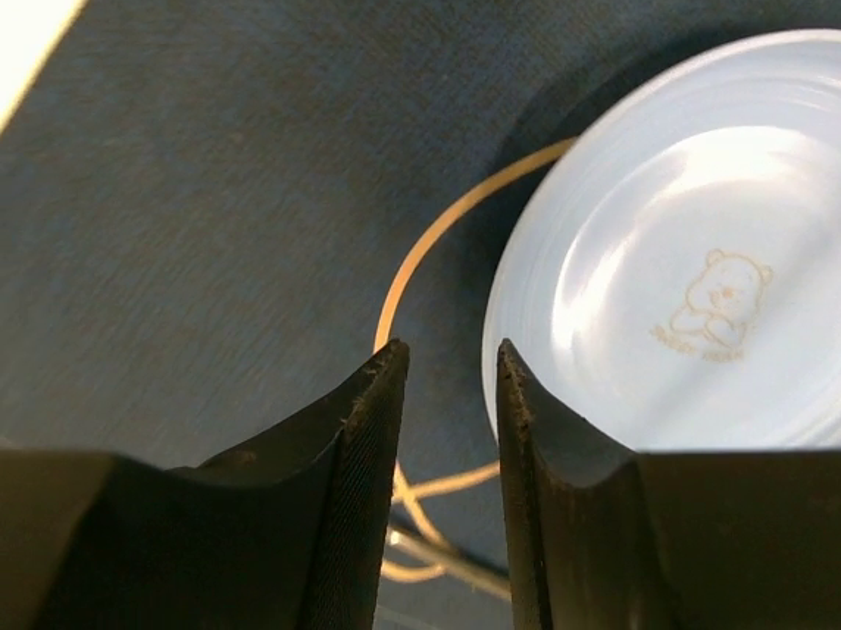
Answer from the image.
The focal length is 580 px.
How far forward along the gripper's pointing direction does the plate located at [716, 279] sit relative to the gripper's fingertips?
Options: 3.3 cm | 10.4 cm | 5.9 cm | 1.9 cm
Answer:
5.9 cm
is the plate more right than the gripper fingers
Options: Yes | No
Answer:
Yes
